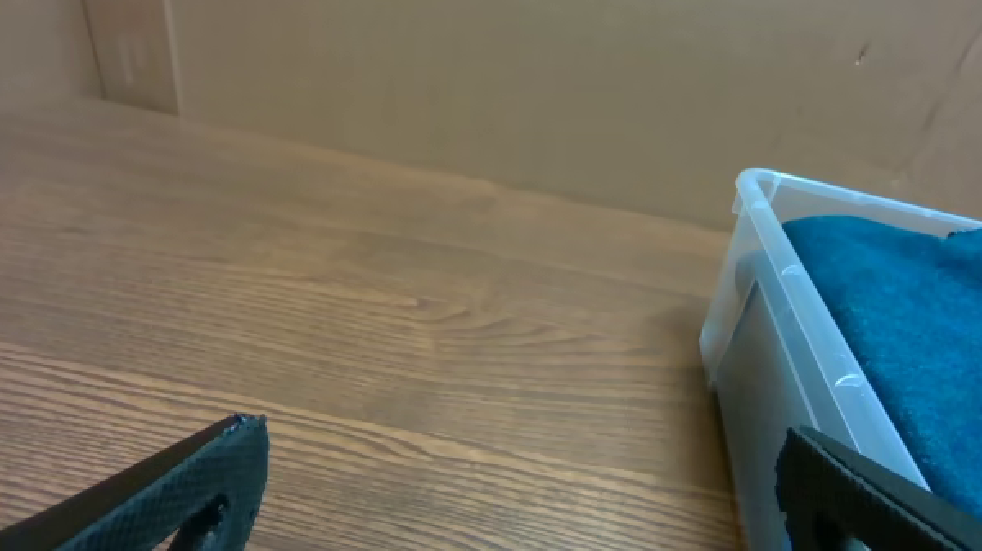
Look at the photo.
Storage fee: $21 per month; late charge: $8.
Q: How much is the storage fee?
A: $21 per month
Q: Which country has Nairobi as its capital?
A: Kenya
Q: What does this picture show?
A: A wooden surface with a clear plastic bin holding blue fabric on the right, a plain wall behind, and two dark gripper fingers at the lower edges.
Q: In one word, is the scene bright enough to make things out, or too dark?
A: Bright
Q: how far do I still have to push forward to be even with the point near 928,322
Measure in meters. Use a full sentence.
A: Only counting the approach direction, the point near 928,322 is forward of the fingertip plane by 0.149 m.
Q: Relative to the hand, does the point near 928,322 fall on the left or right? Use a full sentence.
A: With respect to the fingers, the point near 928,322 is located on the right.
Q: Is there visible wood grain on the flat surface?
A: Yes, the surface has visible wood grain.
